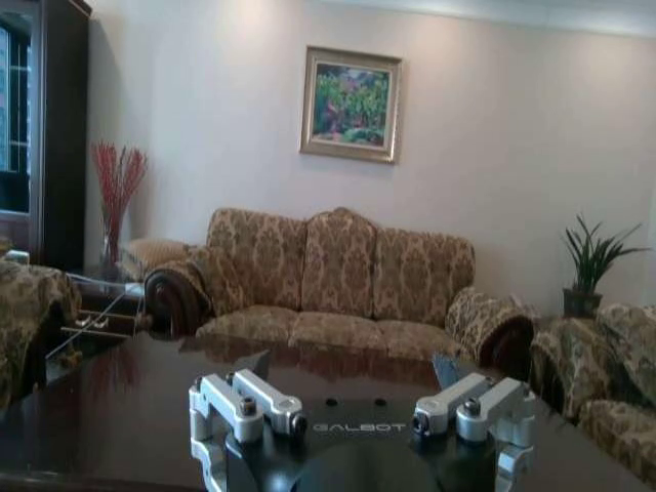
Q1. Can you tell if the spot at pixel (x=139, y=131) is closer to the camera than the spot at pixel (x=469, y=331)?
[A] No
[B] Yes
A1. [A] No

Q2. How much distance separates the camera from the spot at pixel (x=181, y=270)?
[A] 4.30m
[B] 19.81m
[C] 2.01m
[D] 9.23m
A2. [C] 2.01m

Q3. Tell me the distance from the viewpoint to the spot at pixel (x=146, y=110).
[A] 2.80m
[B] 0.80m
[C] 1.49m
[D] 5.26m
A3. [A] 2.80m

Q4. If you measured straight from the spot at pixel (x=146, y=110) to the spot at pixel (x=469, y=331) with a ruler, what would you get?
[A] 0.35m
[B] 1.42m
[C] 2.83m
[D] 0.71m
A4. [C] 2.83m

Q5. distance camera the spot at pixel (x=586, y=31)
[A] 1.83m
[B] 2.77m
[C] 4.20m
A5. [B] 2.77m

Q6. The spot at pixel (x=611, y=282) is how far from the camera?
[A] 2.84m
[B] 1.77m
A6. [A] 2.84m

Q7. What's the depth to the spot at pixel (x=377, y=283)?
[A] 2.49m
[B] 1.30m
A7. [A] 2.49m

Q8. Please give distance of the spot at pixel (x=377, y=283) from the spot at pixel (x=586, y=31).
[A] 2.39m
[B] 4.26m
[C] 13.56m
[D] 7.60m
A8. [A] 2.39m

